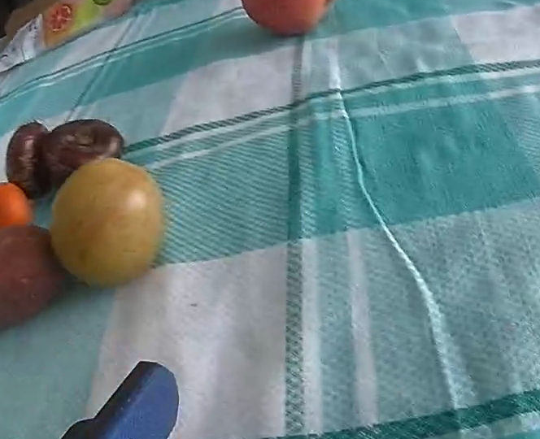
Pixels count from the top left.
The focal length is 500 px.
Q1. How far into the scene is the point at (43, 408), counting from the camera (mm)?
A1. 173 millimetres

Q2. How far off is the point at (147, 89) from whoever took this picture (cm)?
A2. 33.6 centimetres

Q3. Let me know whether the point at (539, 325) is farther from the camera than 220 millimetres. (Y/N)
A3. N

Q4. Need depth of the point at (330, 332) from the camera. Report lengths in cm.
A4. 15.5 centimetres

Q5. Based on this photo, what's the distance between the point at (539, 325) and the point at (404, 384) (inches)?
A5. 1.8 inches

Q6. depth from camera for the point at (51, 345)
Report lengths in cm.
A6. 19.5 centimetres

